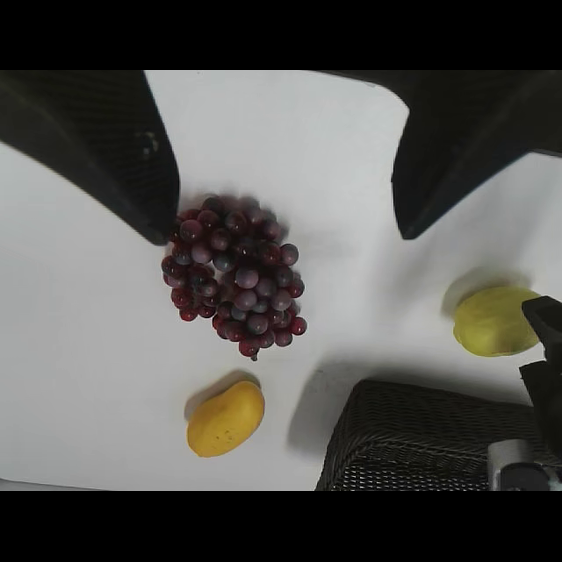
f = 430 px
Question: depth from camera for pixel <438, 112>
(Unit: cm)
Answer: 8.9

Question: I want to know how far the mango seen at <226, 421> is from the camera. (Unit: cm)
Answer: 41.9

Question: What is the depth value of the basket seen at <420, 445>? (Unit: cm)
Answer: 38.5

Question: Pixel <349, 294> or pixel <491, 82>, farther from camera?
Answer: pixel <349, 294>

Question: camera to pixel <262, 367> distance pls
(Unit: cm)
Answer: 44.1

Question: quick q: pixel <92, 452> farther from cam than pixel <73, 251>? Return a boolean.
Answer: true

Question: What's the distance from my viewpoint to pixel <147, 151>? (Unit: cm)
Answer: 10.1

